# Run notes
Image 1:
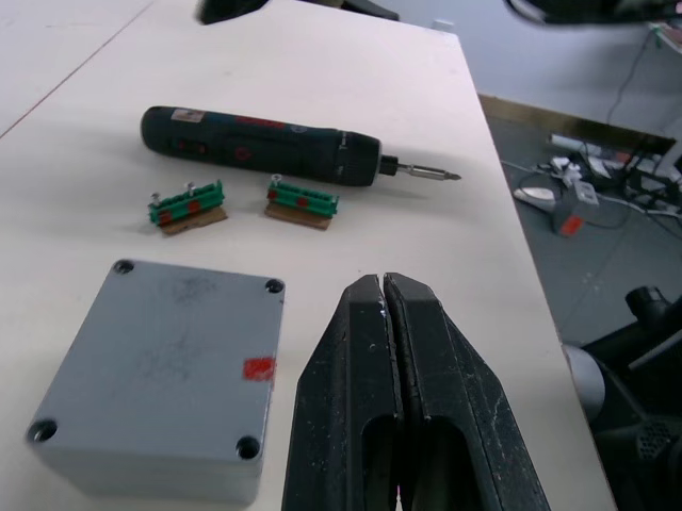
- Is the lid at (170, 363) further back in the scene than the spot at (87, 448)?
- yes
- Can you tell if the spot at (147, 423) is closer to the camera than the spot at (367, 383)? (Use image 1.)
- no
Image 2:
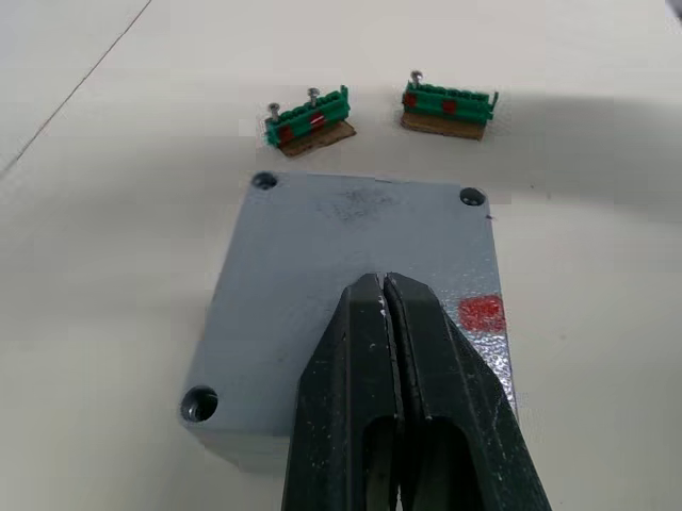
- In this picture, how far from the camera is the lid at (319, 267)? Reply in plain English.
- The lid at (319, 267) has a depth from the camera of 110 millimetres.
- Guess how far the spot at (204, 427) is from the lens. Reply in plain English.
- The range from the camera to the spot at (204, 427) is 86 millimetres.
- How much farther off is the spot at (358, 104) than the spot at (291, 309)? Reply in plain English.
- Along the optical axis, the spot at (358, 104) is offset behind the spot at (291, 309) by 143 millimetres.
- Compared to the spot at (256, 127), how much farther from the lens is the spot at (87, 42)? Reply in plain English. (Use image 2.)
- Along the optical axis, the spot at (87, 42) is offset behind the spot at (256, 127) by 52 millimetres.
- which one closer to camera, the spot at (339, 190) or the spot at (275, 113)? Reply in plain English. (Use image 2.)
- Of the spot at (339, 190) and the spot at (275, 113), the shallower in depth is the spot at (339, 190).
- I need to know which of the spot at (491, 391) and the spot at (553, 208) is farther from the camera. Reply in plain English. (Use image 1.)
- Comparing the spot at (491, 391) with the spot at (553, 208), the object at greater depth is the spot at (553, 208).
